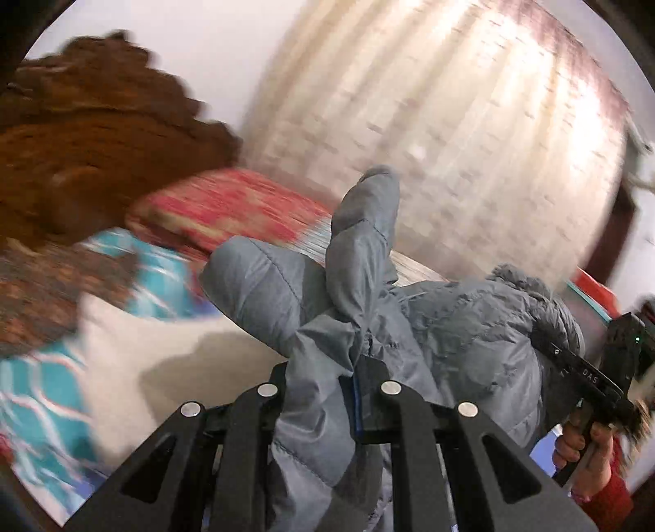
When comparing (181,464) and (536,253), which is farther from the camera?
(536,253)

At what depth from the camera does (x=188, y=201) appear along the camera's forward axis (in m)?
0.558

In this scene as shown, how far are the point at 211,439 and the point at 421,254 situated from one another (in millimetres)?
1341

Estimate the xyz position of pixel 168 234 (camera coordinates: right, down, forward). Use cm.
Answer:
(-40.4, -11.2, 53.6)

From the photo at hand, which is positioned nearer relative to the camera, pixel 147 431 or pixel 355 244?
pixel 355 244

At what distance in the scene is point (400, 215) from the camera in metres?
1.200

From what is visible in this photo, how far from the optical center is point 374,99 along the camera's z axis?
980 mm

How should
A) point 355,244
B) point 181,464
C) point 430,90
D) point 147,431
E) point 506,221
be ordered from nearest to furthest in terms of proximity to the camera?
point 181,464, point 355,244, point 147,431, point 430,90, point 506,221

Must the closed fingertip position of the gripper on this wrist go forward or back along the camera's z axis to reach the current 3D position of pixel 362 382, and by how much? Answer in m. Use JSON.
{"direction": "back", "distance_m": 0.045}

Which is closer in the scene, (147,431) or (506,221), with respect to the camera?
(147,431)

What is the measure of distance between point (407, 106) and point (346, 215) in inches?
48.10

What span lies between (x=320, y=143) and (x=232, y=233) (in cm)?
77.8

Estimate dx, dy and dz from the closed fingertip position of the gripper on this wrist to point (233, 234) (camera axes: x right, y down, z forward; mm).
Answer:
(-240, -147, 469)

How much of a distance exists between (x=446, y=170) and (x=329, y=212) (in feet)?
2.257

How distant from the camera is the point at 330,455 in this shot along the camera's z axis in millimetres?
65

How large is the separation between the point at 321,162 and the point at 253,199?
0.632 metres

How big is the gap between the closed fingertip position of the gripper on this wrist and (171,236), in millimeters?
584

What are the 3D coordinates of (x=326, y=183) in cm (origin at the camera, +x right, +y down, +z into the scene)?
(-1.0, -47.4, 119.8)

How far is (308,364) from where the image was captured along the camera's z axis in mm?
81

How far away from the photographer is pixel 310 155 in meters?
1.143

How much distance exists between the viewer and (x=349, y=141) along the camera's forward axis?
1.092m

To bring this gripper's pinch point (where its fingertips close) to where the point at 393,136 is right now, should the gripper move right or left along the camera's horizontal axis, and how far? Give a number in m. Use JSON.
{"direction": "right", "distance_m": 0.311}

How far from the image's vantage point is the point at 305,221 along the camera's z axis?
2.443ft

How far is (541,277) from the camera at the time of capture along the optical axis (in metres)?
1.192

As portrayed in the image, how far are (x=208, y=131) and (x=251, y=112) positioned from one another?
362mm

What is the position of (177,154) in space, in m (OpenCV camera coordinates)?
(-0.524, -0.430, 0.678)

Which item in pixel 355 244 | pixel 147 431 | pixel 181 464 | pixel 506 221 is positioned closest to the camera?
pixel 181 464
